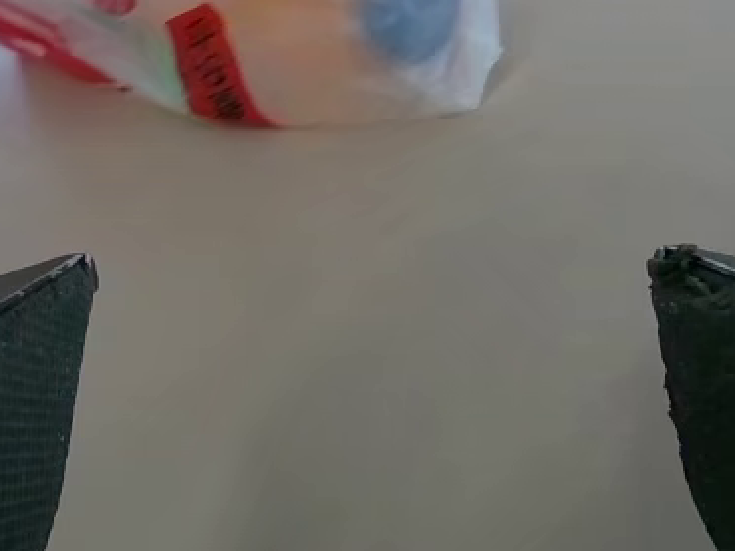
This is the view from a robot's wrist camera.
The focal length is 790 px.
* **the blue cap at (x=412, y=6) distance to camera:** 204 mm
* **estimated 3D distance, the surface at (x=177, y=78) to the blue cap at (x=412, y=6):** 72 mm
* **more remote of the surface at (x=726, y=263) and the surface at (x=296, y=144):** the surface at (x=296, y=144)
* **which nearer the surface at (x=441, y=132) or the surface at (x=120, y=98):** the surface at (x=441, y=132)
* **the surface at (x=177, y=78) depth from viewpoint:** 224 mm
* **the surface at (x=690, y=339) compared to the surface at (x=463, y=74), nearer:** the surface at (x=690, y=339)
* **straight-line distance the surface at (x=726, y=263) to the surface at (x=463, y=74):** 139 mm
